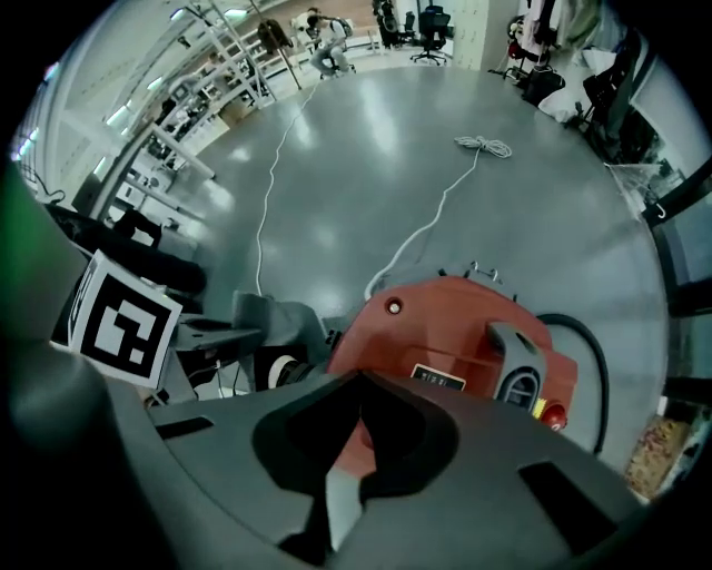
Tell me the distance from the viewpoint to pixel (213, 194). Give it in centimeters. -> 92.1 centimeters.
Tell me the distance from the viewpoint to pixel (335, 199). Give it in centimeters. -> 66.8 centimeters.
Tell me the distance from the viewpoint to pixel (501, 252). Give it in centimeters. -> 49.5 centimeters.
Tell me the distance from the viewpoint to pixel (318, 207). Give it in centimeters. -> 67.8 centimeters.
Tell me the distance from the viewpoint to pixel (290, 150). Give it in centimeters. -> 81.9 centimeters.
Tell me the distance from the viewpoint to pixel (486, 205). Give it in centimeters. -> 53.2 centimeters.
